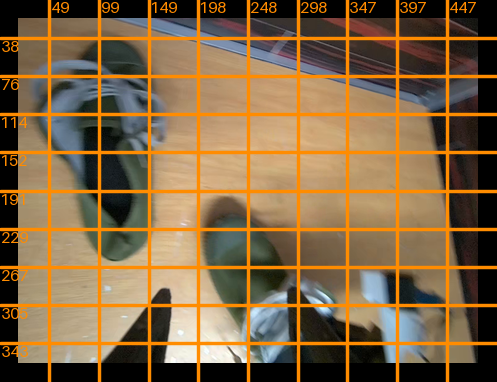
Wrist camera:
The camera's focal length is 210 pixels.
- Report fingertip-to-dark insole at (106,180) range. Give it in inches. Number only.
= 7.2
